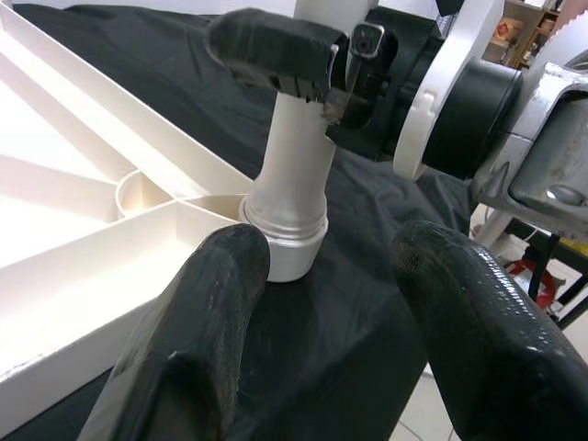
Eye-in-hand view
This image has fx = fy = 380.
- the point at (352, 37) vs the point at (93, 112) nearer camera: the point at (352, 37)
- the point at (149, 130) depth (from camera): 11.5 inches
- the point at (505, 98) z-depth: 4.8 inches
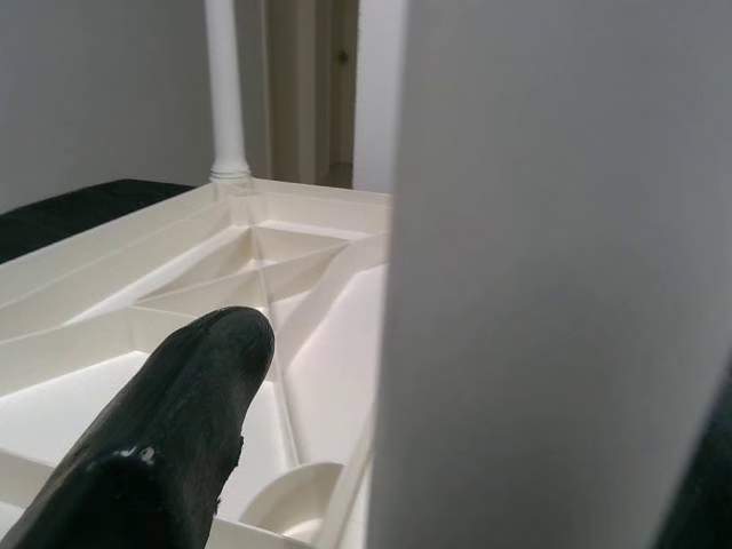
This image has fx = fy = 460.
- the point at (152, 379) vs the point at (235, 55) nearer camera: the point at (152, 379)
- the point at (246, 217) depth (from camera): 20.4 inches
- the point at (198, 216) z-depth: 19.2 inches
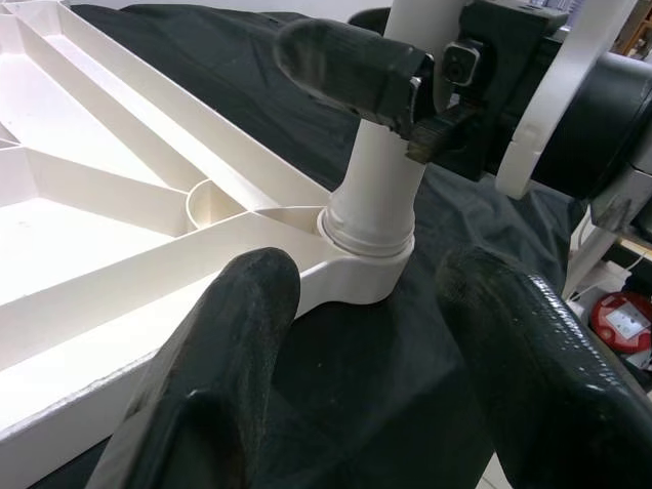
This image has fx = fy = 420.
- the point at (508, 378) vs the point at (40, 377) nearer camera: the point at (508, 378)
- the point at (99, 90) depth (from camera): 11.9 inches
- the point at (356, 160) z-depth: 7.9 inches
